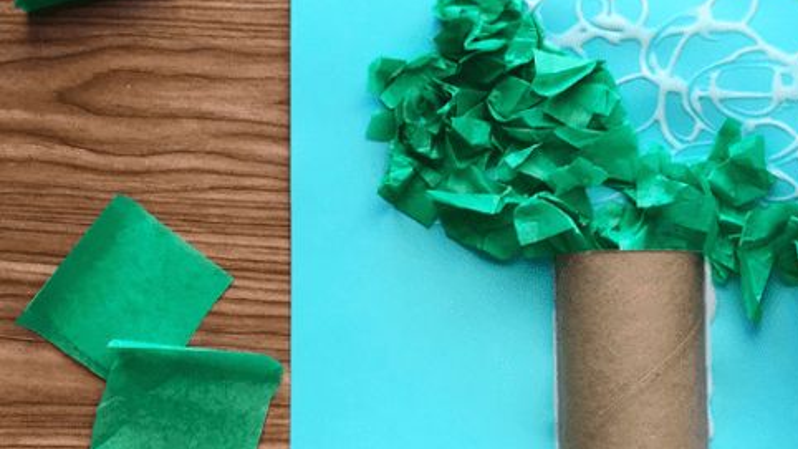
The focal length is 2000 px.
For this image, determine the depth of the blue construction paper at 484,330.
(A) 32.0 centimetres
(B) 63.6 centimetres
(B) 63.6 centimetres
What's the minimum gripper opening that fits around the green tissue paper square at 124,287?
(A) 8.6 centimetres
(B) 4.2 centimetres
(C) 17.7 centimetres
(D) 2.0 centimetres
(B) 4.2 centimetres
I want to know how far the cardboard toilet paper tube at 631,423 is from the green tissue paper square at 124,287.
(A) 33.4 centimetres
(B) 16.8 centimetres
(B) 16.8 centimetres
